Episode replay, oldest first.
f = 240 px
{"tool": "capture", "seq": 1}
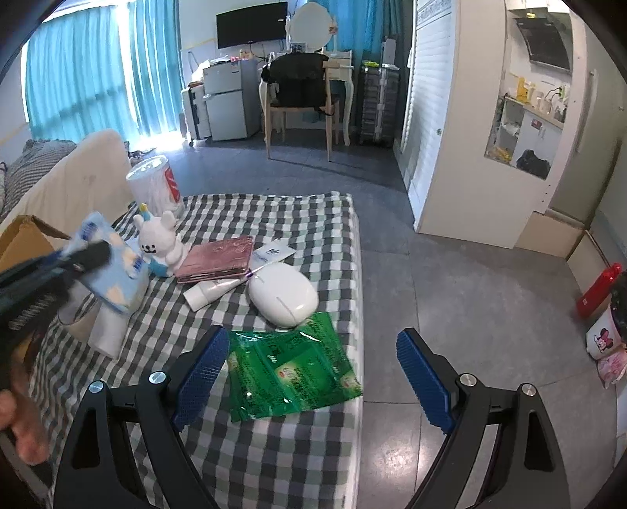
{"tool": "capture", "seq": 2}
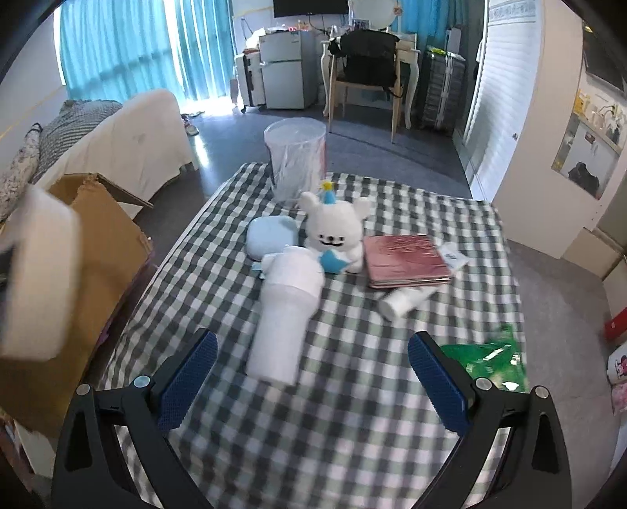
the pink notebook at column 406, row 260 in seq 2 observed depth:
19.4 cm
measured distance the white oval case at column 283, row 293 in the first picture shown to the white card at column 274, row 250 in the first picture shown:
7.6 cm
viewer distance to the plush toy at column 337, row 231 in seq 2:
17.9 cm
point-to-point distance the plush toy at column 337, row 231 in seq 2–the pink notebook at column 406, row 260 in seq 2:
6.6 cm
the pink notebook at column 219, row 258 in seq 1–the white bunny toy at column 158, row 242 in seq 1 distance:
6.4 cm
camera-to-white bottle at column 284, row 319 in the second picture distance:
15.5 cm
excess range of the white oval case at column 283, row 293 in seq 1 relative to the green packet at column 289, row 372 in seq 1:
3.3 cm
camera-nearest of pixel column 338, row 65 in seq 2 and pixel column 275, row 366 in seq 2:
pixel column 275, row 366 in seq 2
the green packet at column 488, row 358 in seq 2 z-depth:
13.6 cm
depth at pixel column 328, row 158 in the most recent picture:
132.7 cm
